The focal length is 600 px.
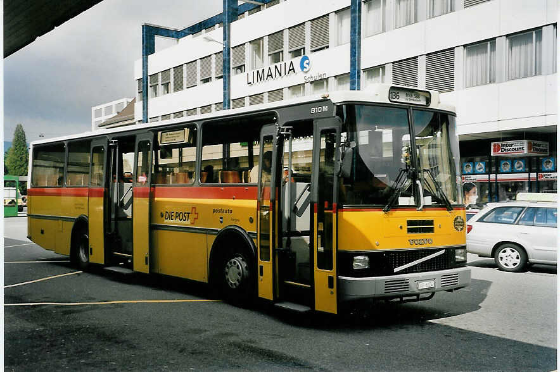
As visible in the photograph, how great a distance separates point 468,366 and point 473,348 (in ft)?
2.52

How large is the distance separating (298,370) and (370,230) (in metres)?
2.27

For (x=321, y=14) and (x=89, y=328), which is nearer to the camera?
(x=89, y=328)

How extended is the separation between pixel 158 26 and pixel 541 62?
3224 centimetres

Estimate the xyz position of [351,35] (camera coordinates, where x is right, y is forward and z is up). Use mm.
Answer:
(3408, 28859, 7195)

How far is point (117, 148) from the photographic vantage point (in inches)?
490

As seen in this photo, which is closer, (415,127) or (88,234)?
(415,127)

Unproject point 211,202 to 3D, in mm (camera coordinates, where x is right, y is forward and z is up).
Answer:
(-1097, 9719, -270)

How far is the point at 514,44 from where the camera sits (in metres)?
22.7

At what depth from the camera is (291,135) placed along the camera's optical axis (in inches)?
333

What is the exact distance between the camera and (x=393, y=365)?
19.8 ft

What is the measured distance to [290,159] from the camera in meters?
8.44

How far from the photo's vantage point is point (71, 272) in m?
13.1

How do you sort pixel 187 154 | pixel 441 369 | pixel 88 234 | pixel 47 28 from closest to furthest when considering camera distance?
pixel 441 369 → pixel 47 28 → pixel 187 154 → pixel 88 234

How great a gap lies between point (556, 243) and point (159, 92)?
37.3m

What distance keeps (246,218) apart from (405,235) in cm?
245

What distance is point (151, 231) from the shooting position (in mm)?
11023

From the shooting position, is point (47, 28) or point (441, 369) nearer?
point (441, 369)

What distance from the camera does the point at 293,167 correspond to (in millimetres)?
8438

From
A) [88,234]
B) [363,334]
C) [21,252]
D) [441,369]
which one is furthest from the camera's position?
[21,252]

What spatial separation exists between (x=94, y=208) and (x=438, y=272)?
25.2 feet

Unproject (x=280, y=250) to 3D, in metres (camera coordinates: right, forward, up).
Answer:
(0.01, 8.35, -0.89)

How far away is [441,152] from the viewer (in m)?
8.28
